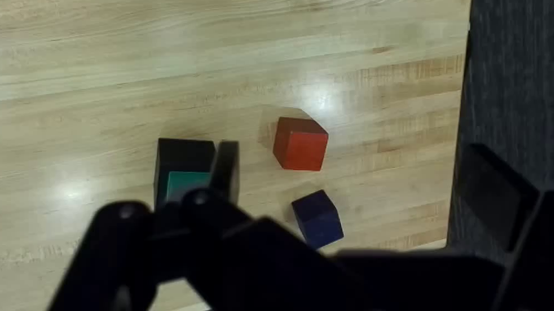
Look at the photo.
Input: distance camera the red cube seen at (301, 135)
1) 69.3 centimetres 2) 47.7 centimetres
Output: 2
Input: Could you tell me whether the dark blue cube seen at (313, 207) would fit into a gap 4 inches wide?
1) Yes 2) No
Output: 1
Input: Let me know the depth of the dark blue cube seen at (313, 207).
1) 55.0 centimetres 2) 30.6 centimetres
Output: 1
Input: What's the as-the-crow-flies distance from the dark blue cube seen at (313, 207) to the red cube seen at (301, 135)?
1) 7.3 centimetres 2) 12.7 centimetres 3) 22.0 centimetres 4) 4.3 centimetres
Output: 2
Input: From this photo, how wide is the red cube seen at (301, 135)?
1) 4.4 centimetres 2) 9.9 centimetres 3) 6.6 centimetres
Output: 3
